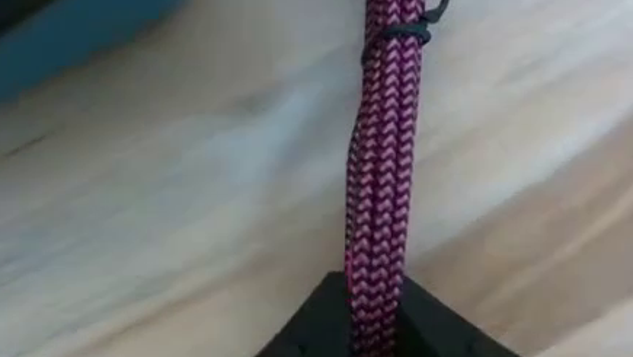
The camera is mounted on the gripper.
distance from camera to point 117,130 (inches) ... 5
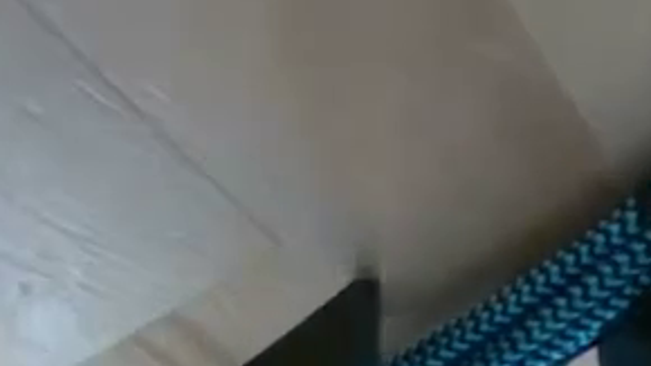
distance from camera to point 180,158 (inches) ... 3
